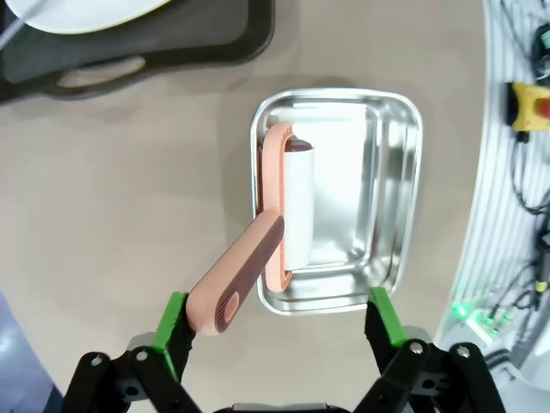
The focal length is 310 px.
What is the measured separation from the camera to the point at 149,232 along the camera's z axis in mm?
281

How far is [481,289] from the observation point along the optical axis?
21.73 inches

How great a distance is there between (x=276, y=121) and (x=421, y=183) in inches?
6.23

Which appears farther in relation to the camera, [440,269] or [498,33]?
[498,33]

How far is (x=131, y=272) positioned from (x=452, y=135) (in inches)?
13.99

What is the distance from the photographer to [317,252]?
1.004 ft

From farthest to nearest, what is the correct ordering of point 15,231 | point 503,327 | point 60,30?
point 503,327 > point 15,231 > point 60,30

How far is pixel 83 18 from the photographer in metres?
0.181

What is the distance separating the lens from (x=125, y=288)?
30.2 centimetres

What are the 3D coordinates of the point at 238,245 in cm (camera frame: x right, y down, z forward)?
(-2.0, 1.9, 17.3)

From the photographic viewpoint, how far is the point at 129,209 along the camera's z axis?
271 millimetres

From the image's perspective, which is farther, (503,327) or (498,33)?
(503,327)

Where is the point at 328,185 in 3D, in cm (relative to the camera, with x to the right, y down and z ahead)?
(4.9, -2.4, 28.1)

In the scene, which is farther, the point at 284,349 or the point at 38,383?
the point at 38,383

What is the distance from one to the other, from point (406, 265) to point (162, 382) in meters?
0.303

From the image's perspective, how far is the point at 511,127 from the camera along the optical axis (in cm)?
42.3

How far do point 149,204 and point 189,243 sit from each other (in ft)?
0.177

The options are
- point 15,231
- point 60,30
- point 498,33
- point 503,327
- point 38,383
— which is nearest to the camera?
point 60,30

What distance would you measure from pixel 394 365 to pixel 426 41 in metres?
0.276

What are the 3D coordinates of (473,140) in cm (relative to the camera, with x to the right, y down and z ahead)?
(20.9, -7.4, 27.7)

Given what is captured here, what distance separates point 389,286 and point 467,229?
0.139 m

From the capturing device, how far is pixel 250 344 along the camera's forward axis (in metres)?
0.344

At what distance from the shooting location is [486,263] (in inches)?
20.75
